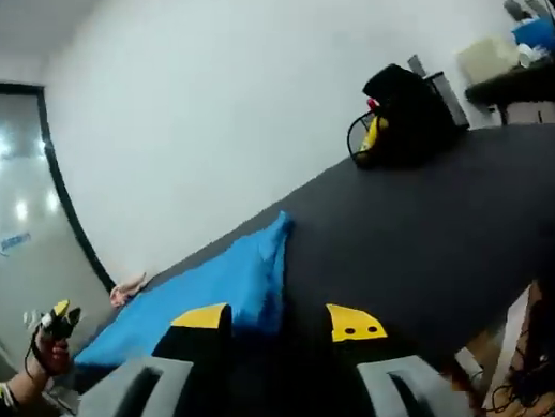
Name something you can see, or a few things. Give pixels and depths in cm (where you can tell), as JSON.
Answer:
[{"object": "table", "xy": [452, 224], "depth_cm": 12.3}, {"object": "blue cloth", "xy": [206, 294]}]

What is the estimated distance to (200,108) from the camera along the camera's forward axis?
2.388ft

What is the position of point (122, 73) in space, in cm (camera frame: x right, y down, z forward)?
(-71.1, -60.8, 71.1)

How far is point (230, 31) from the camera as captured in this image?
0.65 m

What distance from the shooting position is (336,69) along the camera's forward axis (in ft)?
2.14

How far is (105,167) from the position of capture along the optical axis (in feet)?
2.69

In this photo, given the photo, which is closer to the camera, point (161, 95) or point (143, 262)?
point (161, 95)

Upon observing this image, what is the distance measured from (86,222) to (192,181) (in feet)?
2.49

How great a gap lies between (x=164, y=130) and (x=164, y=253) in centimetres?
51.4

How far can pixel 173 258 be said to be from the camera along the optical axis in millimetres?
882

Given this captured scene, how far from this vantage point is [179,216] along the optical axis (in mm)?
832

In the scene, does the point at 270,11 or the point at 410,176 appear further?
the point at 270,11

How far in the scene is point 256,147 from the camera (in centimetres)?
74.4

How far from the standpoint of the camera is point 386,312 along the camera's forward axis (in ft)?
0.34

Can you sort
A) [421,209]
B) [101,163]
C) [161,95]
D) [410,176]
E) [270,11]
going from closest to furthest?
[421,209], [410,176], [270,11], [161,95], [101,163]

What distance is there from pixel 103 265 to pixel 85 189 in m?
0.42

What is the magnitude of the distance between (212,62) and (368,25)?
60.9 cm

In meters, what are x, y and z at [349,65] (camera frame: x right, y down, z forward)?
(0.251, -0.494, 0.644)
